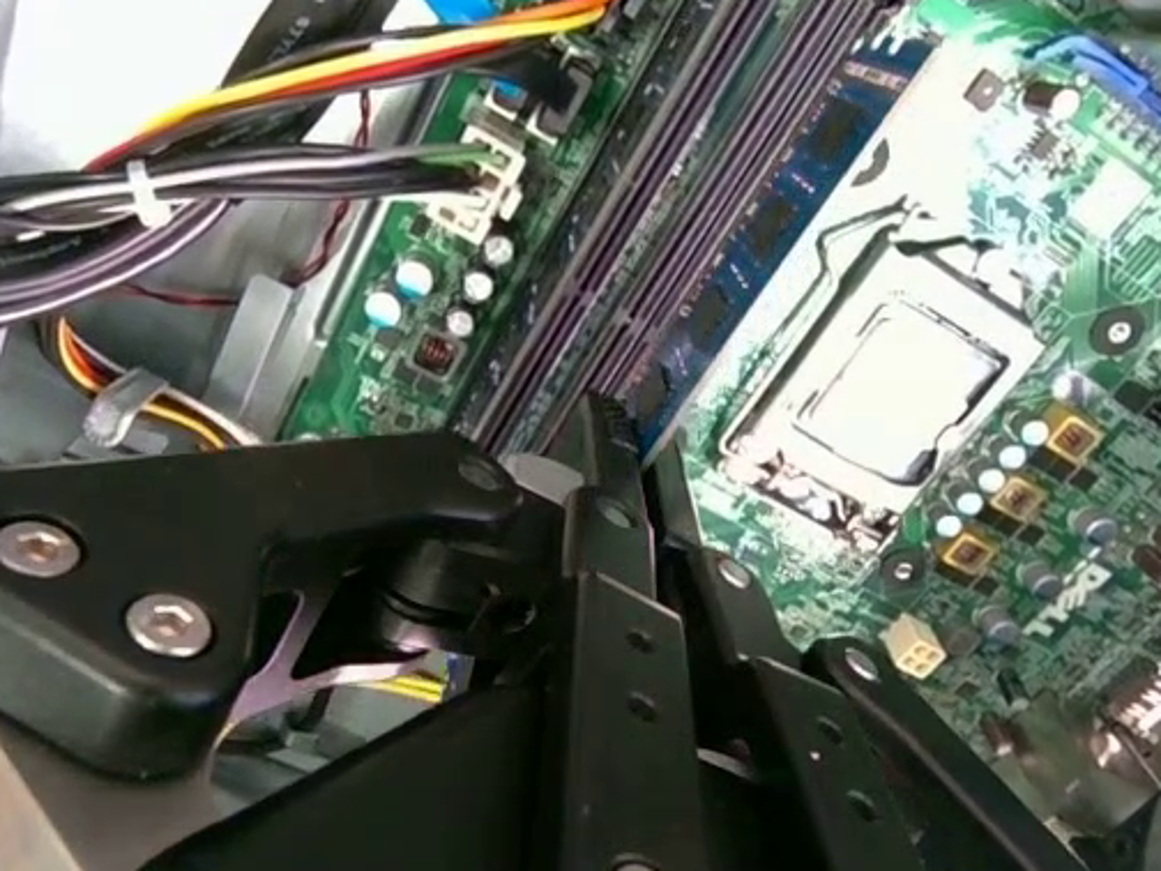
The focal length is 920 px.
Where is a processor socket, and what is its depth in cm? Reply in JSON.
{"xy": [911, 356], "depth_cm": 20.3}
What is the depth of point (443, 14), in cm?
14.1
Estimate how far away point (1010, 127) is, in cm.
18.3
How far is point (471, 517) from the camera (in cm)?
11.0
